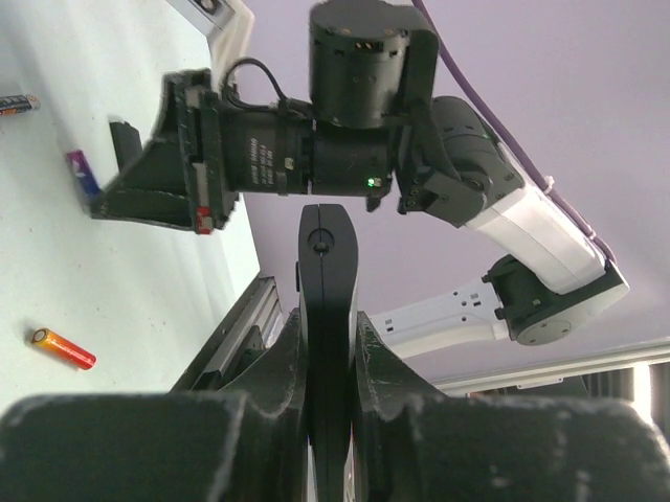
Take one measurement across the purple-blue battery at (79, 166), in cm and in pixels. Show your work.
Actual size ~ 3.2 cm
Edges: (72, 151), (94, 195)
Size in the image = sqrt((94 - 72)**2 + (195 - 151)**2) = 49 px
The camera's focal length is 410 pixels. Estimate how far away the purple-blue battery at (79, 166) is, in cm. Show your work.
Distance from the camera = focal length * actual size / size in the image = 410 * 3.2 / 49 = 26.8 cm
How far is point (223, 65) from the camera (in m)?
0.246
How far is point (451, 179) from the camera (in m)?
0.255
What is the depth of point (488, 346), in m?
0.890
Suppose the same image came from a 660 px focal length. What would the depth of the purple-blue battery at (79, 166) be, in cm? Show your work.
Distance from the camera = focal length * actual size / size in the image = 660 * 3.2 / 49 = 43.1 cm
